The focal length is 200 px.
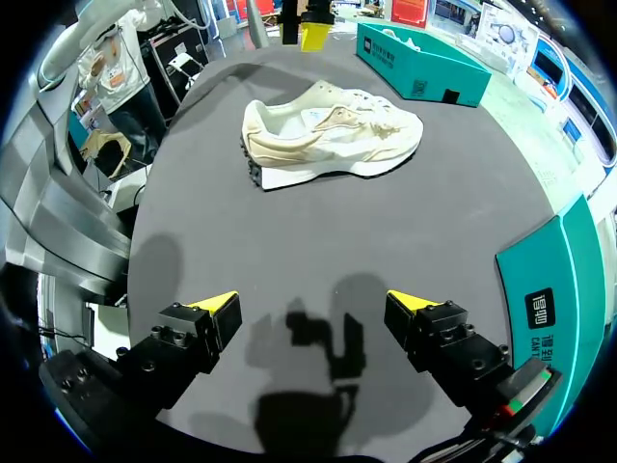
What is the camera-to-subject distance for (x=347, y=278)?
23.6 cm

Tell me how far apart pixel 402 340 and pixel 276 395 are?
197 millimetres

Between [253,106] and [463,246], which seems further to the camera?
[463,246]

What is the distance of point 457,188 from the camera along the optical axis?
11.08 inches

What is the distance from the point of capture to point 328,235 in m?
0.261

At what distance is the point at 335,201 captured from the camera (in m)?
0.283

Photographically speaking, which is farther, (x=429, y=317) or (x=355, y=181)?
(x=355, y=181)

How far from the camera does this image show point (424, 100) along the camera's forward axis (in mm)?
401

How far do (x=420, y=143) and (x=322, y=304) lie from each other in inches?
12.95

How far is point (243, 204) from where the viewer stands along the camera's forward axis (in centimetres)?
29.0

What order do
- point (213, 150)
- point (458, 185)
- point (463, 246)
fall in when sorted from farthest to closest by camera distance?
point (213, 150)
point (458, 185)
point (463, 246)

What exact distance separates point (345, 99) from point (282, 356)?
0.338 metres

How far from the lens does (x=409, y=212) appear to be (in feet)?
0.882

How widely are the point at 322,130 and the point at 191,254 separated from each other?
246 mm

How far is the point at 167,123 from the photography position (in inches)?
60.65

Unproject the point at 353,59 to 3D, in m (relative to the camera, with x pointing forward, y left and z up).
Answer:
(0.530, -0.138, 0.558)

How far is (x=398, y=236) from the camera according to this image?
0.254 meters

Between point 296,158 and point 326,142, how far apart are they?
44 millimetres

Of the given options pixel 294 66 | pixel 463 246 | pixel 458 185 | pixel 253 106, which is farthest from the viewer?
pixel 294 66

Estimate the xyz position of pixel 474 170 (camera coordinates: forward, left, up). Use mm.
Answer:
(298, -316, 100)

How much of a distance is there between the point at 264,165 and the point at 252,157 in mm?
20

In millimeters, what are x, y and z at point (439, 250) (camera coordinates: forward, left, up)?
(241, -173, -39)

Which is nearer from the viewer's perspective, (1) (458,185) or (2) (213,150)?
(1) (458,185)
